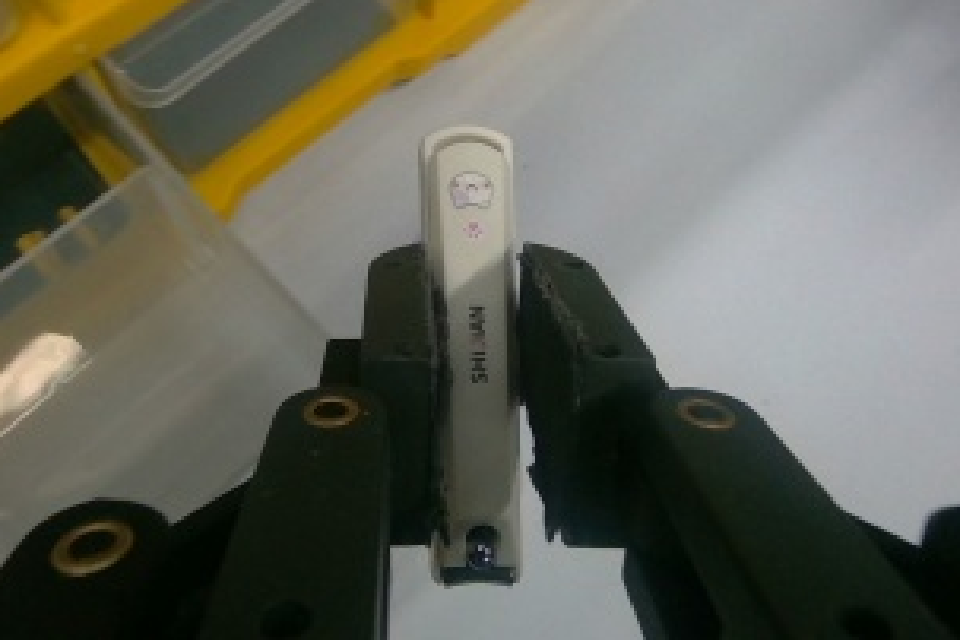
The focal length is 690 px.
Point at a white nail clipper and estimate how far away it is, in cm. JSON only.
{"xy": [464, 153], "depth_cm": 9.3}
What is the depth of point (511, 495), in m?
0.087
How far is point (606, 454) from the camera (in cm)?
7.6
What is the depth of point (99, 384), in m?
0.234
